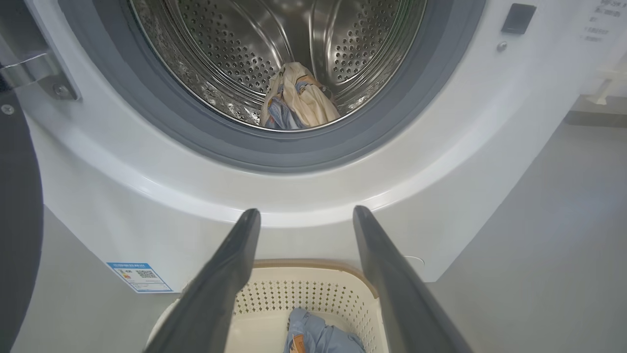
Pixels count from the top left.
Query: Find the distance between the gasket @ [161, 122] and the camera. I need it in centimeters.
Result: 23.3 cm or so.
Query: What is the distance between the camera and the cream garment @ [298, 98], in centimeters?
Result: Around 39.4 cm.
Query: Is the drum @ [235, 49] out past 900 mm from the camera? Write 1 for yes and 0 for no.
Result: 0
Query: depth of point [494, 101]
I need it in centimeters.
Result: It's 23.3 cm away.
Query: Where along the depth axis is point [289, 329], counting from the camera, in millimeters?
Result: Its depth is about 374 mm.
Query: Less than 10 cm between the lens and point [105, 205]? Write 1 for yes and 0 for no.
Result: 0
